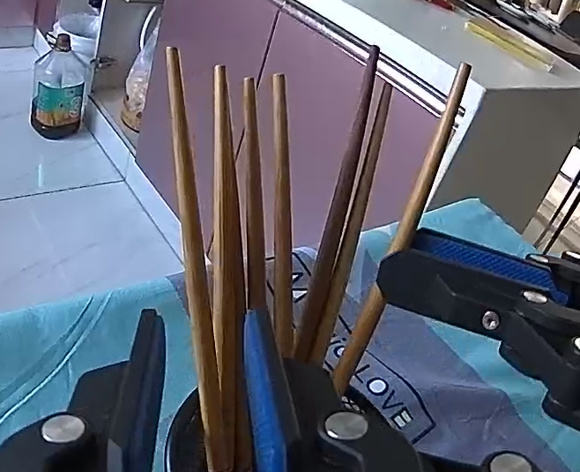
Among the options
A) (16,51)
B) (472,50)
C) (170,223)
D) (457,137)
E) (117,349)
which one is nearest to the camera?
(117,349)

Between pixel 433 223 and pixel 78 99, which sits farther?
pixel 78 99

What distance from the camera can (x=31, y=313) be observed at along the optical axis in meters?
0.273

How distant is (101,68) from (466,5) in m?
1.097

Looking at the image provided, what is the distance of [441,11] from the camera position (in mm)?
965

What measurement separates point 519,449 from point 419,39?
0.578 m

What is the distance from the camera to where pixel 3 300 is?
1.067 meters

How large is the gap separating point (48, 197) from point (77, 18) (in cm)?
69.5

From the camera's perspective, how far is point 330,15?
780 millimetres

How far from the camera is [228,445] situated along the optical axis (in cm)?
16.5

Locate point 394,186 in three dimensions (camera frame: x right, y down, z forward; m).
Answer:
(0.152, -0.069, 0.775)

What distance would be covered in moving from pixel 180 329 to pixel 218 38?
2.806 feet

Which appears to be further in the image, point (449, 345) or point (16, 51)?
point (16, 51)

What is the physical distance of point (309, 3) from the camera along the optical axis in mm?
804

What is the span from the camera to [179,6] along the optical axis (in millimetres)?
1123

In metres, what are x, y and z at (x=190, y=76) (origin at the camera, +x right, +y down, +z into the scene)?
(-0.214, -0.351, 1.144)

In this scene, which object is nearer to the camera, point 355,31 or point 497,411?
point 497,411

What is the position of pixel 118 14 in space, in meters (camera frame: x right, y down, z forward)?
(-0.497, -0.656, 1.454)

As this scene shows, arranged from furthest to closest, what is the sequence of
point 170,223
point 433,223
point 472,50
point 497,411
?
point 170,223 → point 472,50 → point 433,223 → point 497,411

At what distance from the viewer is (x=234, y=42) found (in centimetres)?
99.1

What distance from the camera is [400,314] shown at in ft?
1.269

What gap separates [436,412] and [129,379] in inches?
10.79

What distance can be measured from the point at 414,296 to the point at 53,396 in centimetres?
18.9
